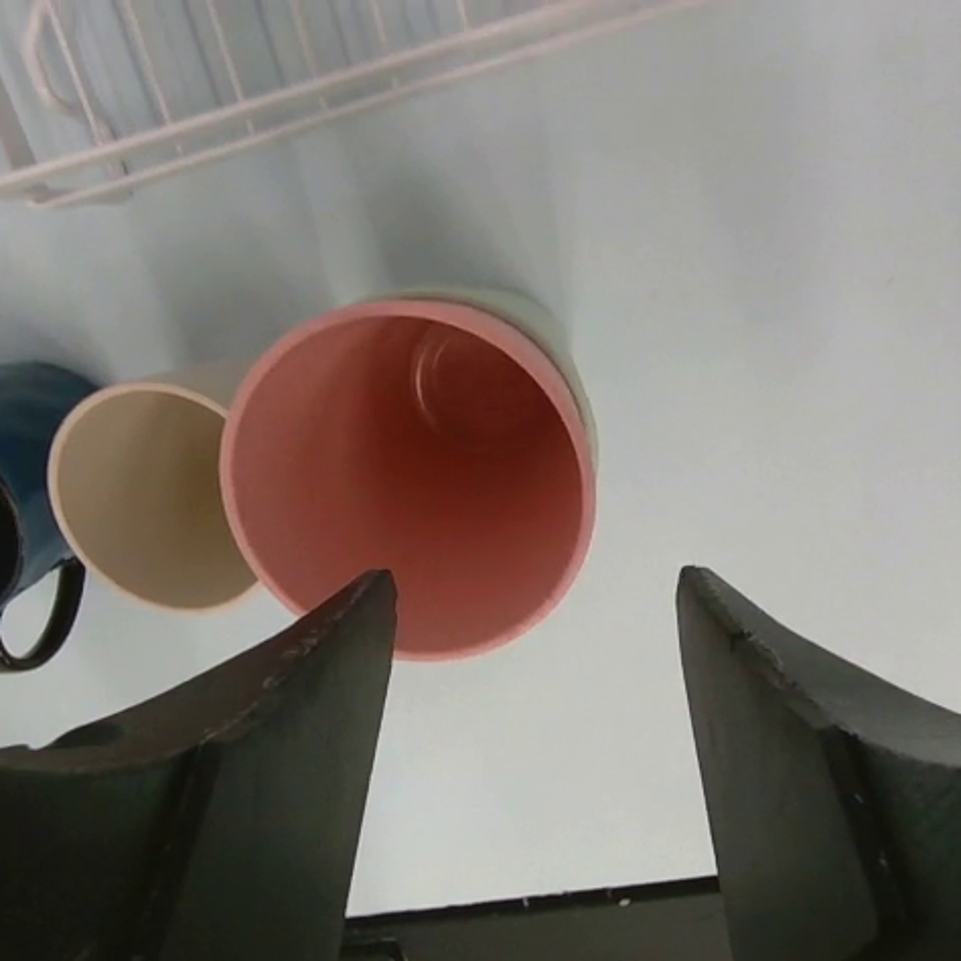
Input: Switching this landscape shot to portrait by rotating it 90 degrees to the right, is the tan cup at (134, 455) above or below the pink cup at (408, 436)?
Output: above
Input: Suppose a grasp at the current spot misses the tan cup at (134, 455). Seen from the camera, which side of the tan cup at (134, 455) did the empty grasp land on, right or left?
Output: right
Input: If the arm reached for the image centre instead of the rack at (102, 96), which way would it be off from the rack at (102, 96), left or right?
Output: right
